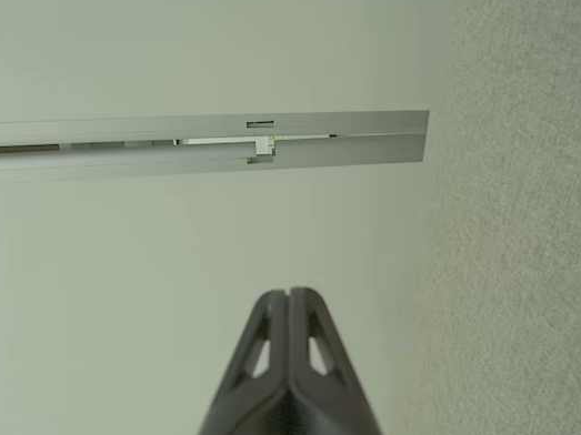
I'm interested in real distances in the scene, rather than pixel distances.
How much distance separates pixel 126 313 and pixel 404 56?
21.73 inches

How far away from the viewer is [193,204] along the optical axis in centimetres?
77.1

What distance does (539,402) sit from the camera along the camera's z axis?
0.786 ft

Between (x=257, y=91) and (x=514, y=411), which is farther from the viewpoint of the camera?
(x=257, y=91)

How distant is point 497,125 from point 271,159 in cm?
48.4

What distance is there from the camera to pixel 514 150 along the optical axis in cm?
26.3

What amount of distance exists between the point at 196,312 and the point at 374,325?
0.293 meters

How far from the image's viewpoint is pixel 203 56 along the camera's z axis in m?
0.673

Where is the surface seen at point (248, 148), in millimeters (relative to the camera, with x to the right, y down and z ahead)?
(-57, -93, 741)

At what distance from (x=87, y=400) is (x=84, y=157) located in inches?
18.08

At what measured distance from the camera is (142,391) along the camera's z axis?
0.928 m

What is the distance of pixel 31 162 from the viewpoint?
2.328 feet

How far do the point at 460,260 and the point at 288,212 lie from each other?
474 millimetres

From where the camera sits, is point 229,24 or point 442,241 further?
point 229,24

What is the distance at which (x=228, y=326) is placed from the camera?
0.873 metres

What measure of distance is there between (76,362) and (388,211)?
56.4cm

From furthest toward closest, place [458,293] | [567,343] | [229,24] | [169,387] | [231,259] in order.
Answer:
[169,387]
[231,259]
[229,24]
[458,293]
[567,343]

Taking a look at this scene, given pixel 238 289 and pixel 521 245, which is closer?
pixel 521 245

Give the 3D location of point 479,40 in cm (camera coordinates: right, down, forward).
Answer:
(10.2, -9.6, 30.8)

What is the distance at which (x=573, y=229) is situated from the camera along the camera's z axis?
0.707 feet

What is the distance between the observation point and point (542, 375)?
237 mm

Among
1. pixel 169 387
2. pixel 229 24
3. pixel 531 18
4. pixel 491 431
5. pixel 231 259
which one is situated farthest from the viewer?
pixel 169 387

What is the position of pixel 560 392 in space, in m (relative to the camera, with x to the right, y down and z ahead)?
(0.111, 0.072, 0.224)
